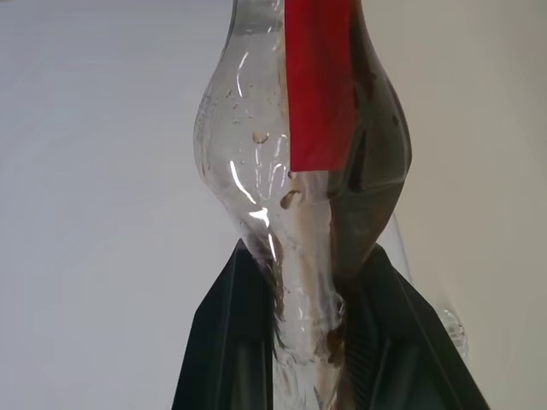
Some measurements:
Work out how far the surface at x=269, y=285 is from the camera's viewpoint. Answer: 71 millimetres
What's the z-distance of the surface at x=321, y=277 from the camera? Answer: 67 millimetres
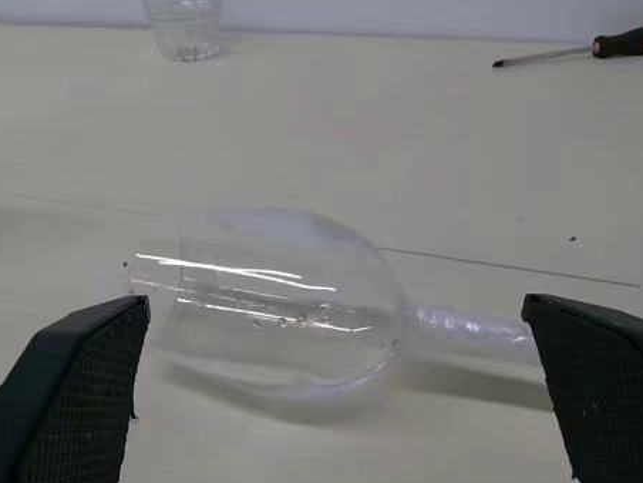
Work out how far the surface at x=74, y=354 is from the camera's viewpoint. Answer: 69 millimetres
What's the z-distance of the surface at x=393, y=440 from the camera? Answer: 197 millimetres
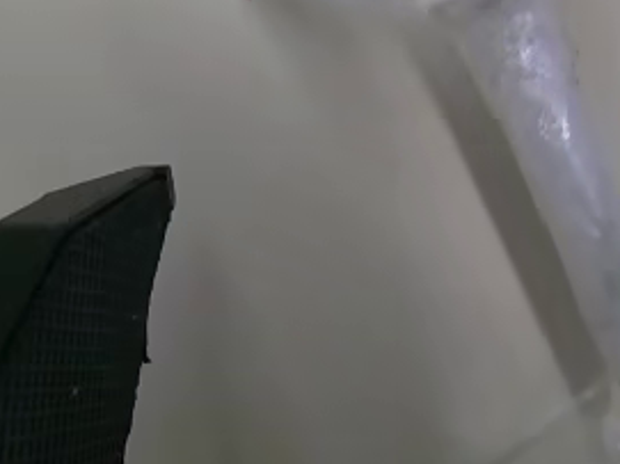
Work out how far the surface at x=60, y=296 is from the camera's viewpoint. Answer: 75 millimetres
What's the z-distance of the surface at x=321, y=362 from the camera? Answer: 163 millimetres
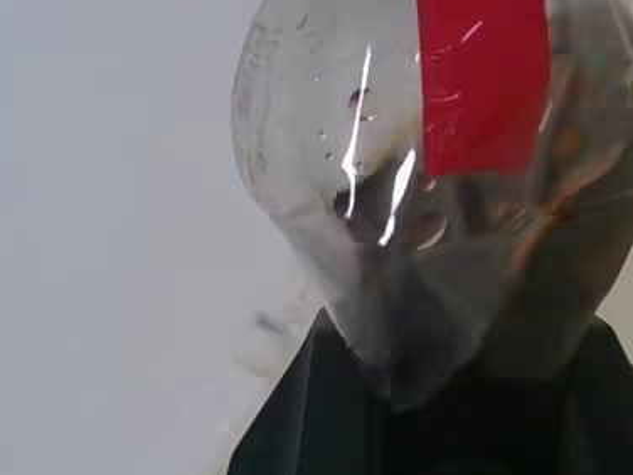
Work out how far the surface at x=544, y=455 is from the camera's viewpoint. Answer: 68 millimetres
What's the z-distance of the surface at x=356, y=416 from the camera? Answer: 64 millimetres
